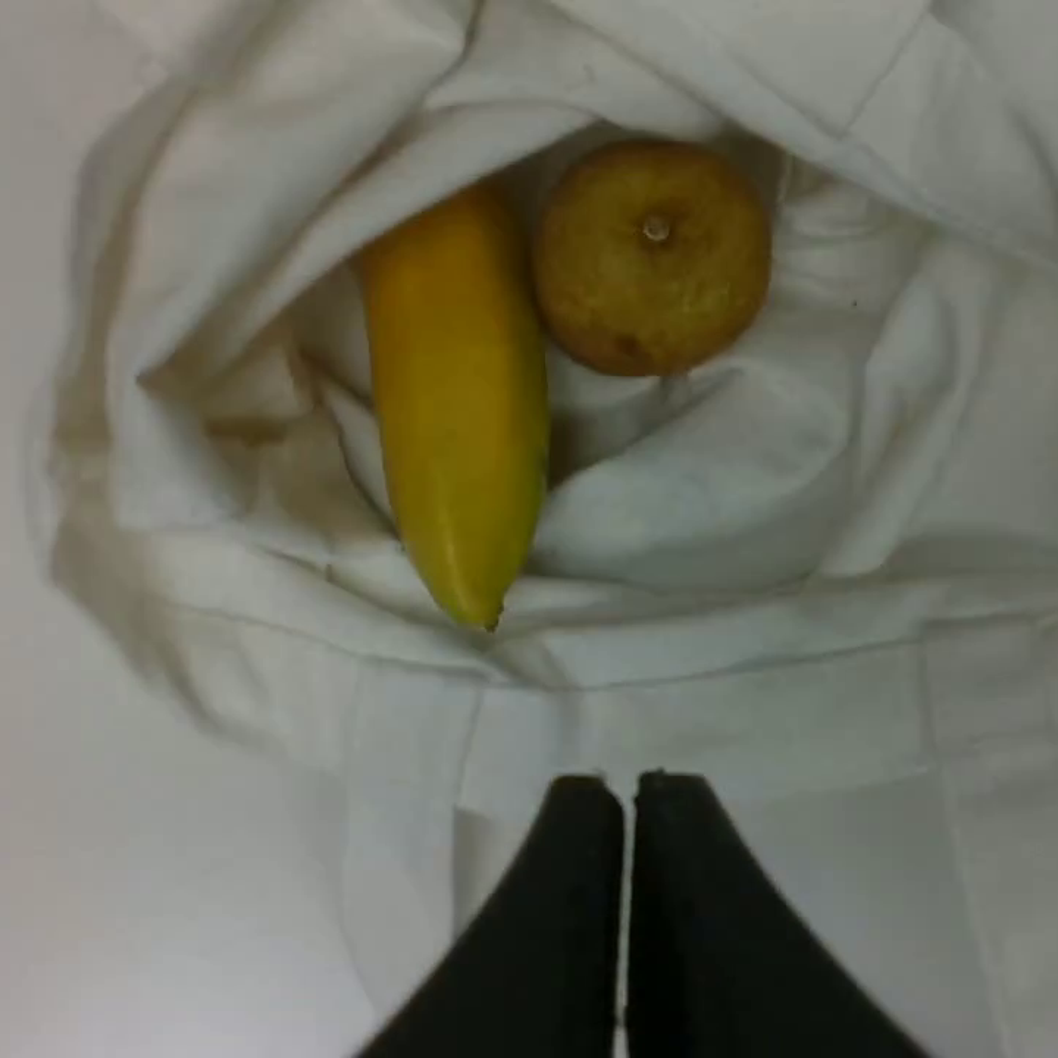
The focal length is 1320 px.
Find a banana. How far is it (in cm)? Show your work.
Pixel: (457, 340)
Endpoints: (380, 421), (546, 397)
Size in pixels = sqrt((546 - 380)^2 + (421 - 397)^2) = 168 px
Actual size: about 3.2 cm
Depth = focal length * actual size / size in pixels = 1320 * 3.2 / 168 = 25.1 cm
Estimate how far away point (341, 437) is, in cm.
27.2
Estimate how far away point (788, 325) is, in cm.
29.6
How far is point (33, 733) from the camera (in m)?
0.305
